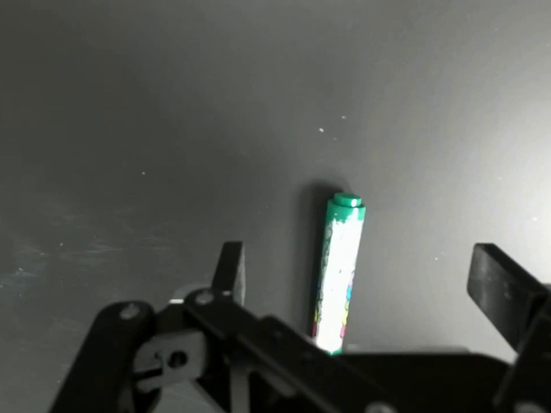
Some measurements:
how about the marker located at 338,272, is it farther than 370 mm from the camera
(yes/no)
No.

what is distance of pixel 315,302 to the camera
The distance between the lens and pixel 315,302 is 23.6 cm.

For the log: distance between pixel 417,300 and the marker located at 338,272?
The distance from pixel 417,300 to the marker located at 338,272 is 6.0 cm.

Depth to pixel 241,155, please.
The camera is separated from pixel 241,155 by 22.4 cm.

